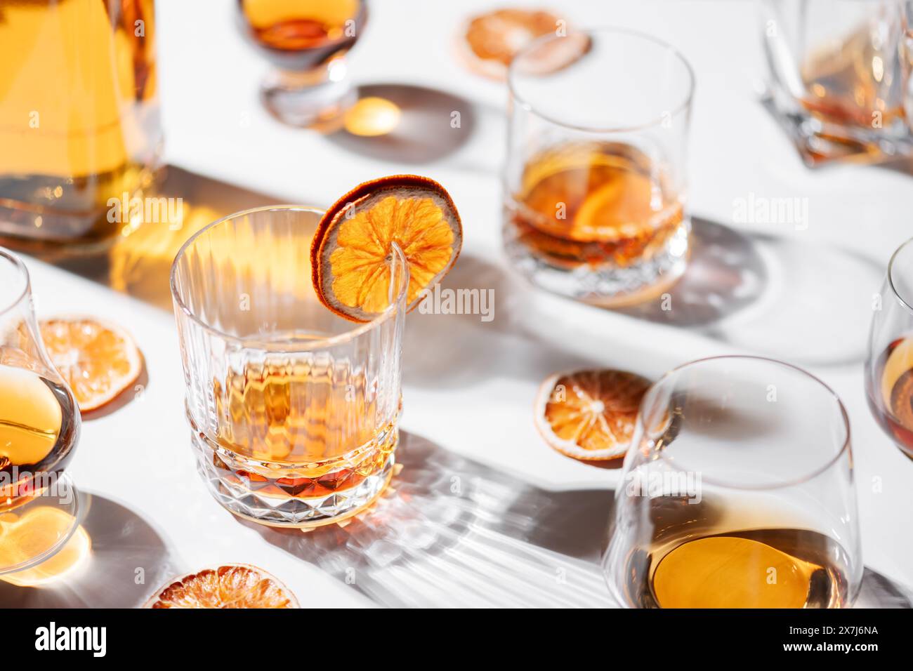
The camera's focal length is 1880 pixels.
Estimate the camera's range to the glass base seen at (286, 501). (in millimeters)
665 mm.
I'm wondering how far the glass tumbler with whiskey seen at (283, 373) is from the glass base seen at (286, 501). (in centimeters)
5.2 cm.
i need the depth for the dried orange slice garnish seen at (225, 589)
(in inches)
25.7 in.
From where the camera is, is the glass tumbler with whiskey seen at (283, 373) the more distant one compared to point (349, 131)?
No.
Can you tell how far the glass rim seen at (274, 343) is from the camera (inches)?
25.6 in.
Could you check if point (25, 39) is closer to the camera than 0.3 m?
No.
